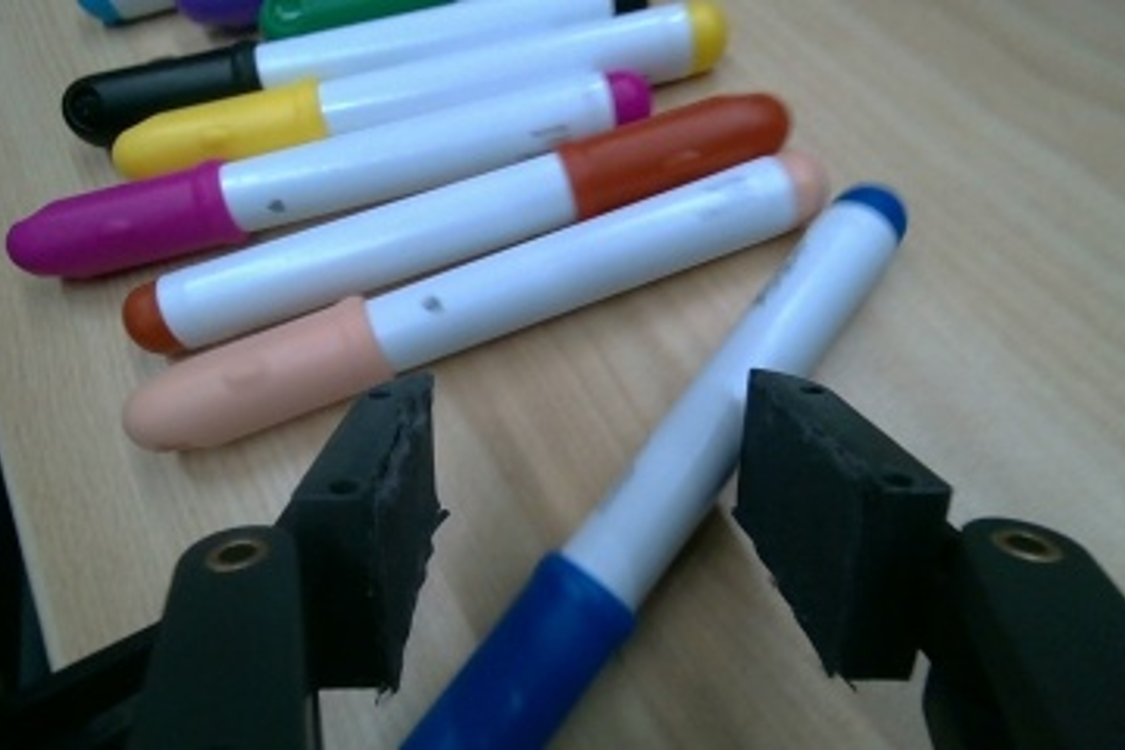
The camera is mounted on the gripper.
Cutting a strip off one side of this photo to lose the peach-capped marker near (292, 367) but keep the blue-capped marker near (504, 704), which side should I cut, left or right? left
To approach the peach-capped marker near (292, 367) from the side away from the blue-capped marker near (504, 704), do I come in from the right or left, in the camera view? left
In a y-up frame laid over the photo, is the y component of the offset vector from the magenta-capped marker near (132, 226) toward the blue-capped marker near (504, 704) negative or positive? negative
If objects were handed over in order from the top of the image to the bottom, which of the peach-capped marker near (292, 367) or the magenta-capped marker near (132, 226) would be handed over last? the peach-capped marker
